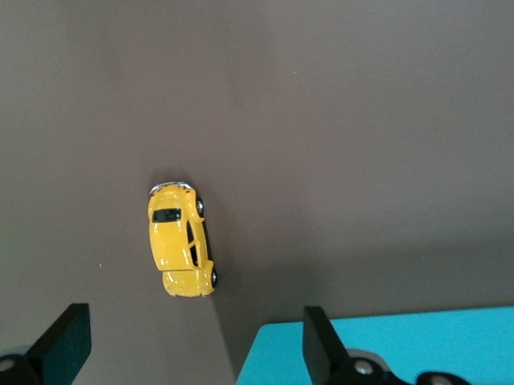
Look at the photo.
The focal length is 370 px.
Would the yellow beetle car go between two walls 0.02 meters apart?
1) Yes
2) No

2)

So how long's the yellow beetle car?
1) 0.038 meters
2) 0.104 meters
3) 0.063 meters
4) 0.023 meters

2)

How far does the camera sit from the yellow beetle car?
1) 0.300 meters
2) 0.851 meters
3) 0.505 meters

1)

